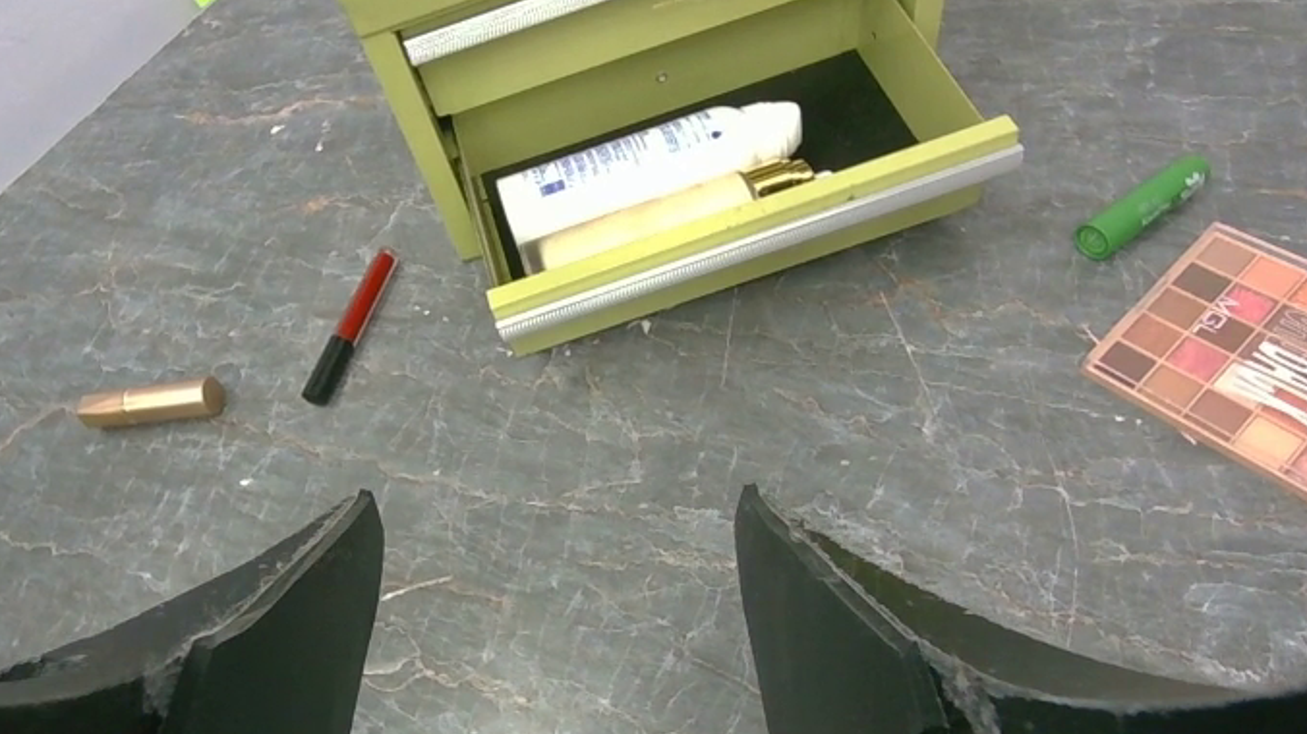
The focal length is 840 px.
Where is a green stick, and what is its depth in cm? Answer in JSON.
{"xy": [1141, 203], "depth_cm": 38.6}
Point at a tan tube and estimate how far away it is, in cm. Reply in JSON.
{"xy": [660, 219], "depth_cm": 39.6}
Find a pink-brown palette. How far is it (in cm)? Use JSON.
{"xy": [1259, 362], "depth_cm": 34.4}
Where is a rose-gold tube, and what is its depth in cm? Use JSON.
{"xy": [151, 404], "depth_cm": 45.2}
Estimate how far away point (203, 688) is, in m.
0.076
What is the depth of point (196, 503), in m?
0.432
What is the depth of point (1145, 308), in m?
0.369
